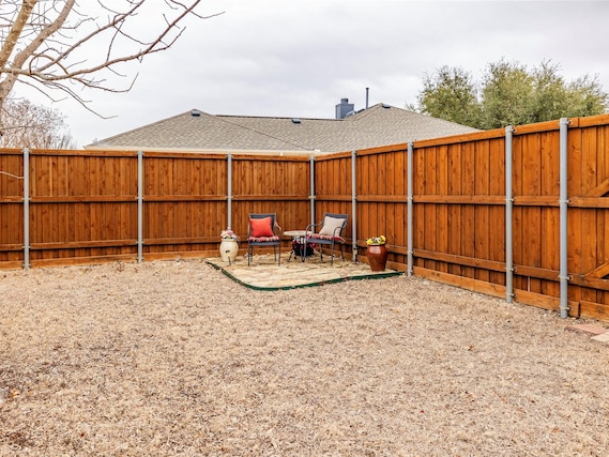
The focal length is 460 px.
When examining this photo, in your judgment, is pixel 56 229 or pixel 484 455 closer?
pixel 484 455

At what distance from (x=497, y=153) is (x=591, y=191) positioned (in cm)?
113

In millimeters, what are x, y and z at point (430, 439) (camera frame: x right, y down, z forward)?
(600, 1003, 2180)

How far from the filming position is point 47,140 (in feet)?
60.0

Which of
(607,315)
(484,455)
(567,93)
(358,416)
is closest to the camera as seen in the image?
(484,455)

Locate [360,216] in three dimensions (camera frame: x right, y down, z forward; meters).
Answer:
(0.91, -0.19, 7.48)

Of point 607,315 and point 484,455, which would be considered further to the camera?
point 607,315

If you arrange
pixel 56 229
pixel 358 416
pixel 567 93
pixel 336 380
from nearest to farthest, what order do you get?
pixel 358 416
pixel 336 380
pixel 56 229
pixel 567 93

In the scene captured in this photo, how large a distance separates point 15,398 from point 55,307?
2.46 metres

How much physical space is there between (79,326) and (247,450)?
8.84 feet

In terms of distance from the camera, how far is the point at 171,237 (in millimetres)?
8004

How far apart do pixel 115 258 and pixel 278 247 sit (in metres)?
2.87

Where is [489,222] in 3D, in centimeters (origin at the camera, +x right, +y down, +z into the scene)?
(209, -7, 519)

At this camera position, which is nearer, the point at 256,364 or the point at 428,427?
the point at 428,427

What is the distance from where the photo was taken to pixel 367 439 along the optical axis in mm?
2177

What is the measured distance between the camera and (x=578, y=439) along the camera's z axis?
2.17 meters

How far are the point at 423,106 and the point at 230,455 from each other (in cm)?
2861

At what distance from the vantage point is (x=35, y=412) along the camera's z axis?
2.40 metres

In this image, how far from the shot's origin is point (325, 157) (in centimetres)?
842

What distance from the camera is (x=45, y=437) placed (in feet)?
7.07

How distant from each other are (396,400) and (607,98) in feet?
84.4

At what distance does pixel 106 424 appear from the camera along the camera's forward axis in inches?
90.3

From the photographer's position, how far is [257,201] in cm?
850
